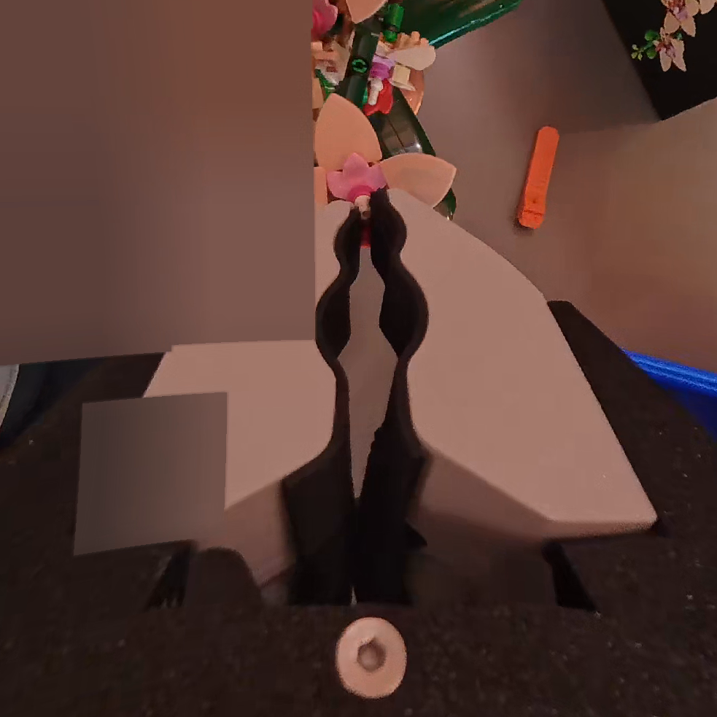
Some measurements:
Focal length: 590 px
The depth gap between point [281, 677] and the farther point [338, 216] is 59 mm.
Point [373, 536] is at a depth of 371 mm.
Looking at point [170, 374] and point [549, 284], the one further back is point [549, 284].
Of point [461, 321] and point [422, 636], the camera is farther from point [461, 321].
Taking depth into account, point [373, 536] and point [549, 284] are 201 mm apart.
